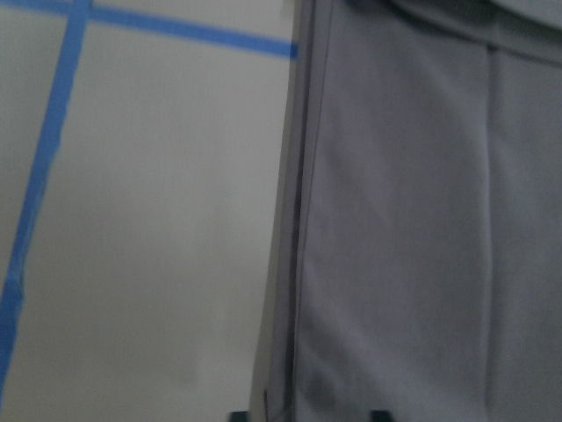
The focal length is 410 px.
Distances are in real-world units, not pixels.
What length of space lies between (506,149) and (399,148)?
0.212ft

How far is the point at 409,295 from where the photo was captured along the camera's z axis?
0.690ft

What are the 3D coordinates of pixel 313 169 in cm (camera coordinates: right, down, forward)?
(1.7, -2.3, 21.3)

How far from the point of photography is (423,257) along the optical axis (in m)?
0.21

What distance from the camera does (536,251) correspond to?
22.5cm

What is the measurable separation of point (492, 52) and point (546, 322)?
0.513 ft

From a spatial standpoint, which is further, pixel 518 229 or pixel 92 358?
pixel 518 229

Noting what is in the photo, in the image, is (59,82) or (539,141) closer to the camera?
(59,82)

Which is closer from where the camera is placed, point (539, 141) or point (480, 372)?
point (480, 372)

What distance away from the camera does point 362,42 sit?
0.23 metres

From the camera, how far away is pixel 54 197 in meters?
0.19

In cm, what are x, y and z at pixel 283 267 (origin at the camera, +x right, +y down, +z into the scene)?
(0.1, 2.7, 20.3)

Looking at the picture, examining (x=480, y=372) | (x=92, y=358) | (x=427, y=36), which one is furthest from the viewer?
(x=427, y=36)

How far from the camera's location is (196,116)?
0.21 m

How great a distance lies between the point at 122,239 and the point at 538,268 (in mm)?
219

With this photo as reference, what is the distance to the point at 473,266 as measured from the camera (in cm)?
21.8

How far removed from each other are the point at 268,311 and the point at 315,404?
0.05 metres

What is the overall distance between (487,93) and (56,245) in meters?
0.24

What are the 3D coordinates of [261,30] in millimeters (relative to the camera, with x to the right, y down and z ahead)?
(-11, -99, 221)

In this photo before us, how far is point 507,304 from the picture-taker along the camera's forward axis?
218 millimetres

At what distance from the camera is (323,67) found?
8.75 inches

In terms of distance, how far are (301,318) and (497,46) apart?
0.20m

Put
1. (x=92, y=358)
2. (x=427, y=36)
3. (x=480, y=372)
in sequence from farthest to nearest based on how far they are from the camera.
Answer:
(x=427, y=36) → (x=480, y=372) → (x=92, y=358)
